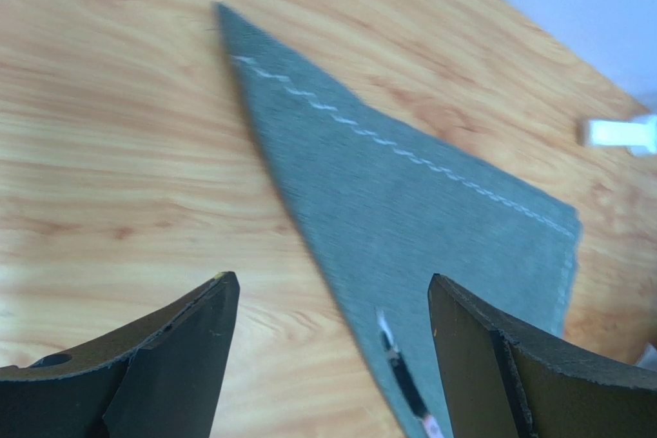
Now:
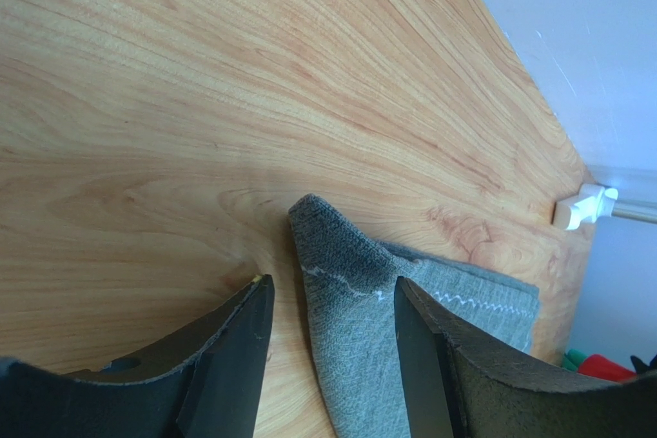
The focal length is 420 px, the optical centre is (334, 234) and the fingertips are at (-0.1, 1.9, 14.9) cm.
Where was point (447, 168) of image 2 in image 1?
[387, 47]
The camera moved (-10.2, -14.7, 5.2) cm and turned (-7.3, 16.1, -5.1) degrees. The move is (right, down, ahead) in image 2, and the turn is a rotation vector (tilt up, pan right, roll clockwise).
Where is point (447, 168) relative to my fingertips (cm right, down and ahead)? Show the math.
Match in image 1: (387, 47)
Lens distortion: small
Without the rotation = (387, 47) rotated by (7.3, -16.1, 5.1) degrees = (288, -21)
Disparity in y = -21 − 168 = -189 px
Pixels from centre = -21 − 234 = -255 px
Depth = (focal length × move down − pixels from centre × move ahead) / disparity = (420 × (-14.7) − (-255) × 5.2) / (-189) = (-6174 − (-1326)) / (-189) = -4848 / (-189) = 25.7 cm
Right of the camera = (x − centre x) × depth / focal length = (447 − 334) × 25.7 / 420 = 6.9 cm
Down from the camera = (y − centre y) × depth / focal length = (168 − 234) × 25.7 / 420 = -4.0 cm
Offset = (right, down, depth) − fingertips = (6.9, -4.0, 25.7) − (-0.1, 1.9, 14.9) = (7.0, -5.9, 10.8) cm
Between the fingers? no
